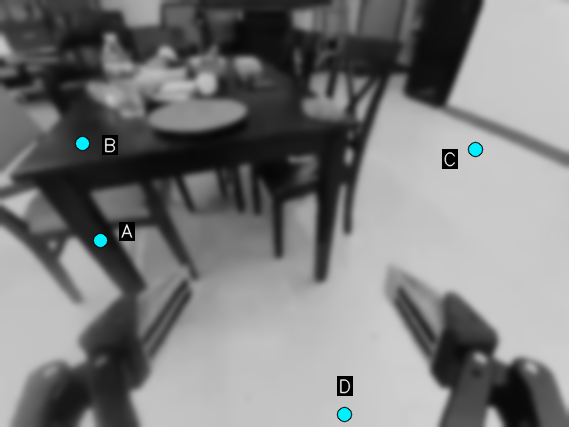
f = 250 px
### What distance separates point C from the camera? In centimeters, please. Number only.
213.1

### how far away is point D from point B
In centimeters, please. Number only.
100.4

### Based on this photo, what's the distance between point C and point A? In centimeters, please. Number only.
269.5

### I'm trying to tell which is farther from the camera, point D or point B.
point D

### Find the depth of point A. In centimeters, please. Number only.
62.8

